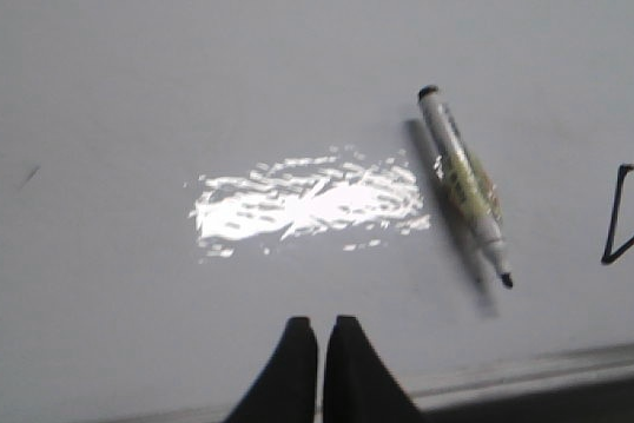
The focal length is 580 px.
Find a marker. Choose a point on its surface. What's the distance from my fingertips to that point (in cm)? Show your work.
Where the fingertips would meet: at (322, 358), depth ≈ 11.6 cm
Marker: at (469, 187), depth ≈ 31.7 cm
Ahead = object depth - fingertip depth = 31.7 - 11.6 = 20.1 cm
Right of the fingertips ≈ 7.9 cm
Down from the fingertips ≈ -3.6 cm
Distance = √(ahead² + right² + down²) = √(20.1² + 7.9² + (-3.6)²) = 21.9 cm
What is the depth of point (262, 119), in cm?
32.9
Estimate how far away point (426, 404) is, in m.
0.269
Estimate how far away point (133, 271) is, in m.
0.272
